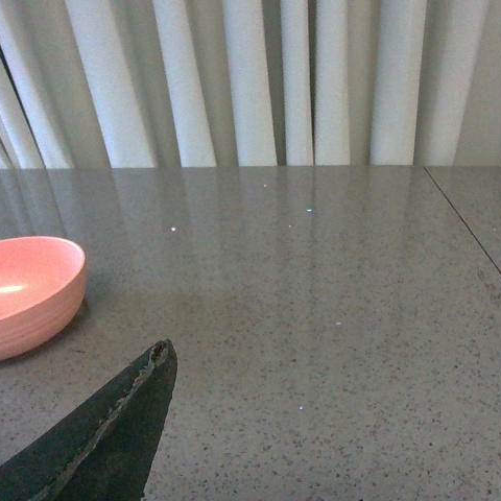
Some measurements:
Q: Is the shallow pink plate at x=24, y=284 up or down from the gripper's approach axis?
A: Down
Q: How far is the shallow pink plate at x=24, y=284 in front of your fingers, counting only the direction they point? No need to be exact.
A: Approximately 0.25 m
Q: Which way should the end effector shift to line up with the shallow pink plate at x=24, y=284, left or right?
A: Left
